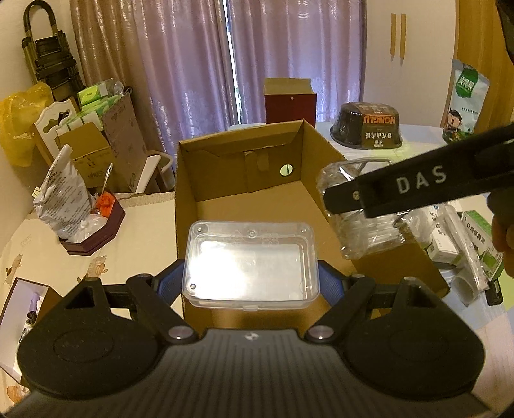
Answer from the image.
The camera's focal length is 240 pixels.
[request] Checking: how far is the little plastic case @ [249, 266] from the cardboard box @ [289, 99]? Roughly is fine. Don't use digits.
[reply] forty centimetres
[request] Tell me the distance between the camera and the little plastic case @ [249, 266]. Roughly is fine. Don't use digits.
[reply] thirteen centimetres
